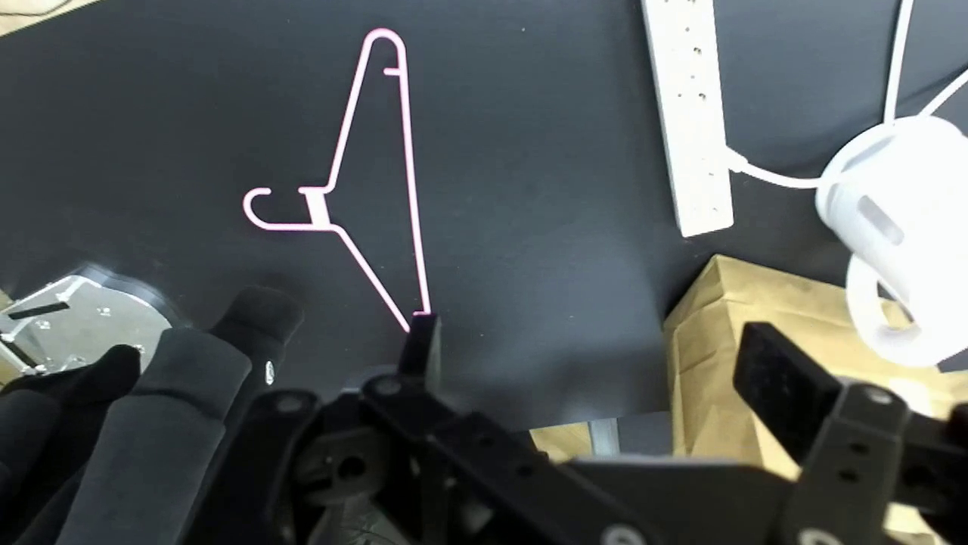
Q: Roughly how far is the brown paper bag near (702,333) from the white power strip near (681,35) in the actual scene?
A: 29.5 centimeters
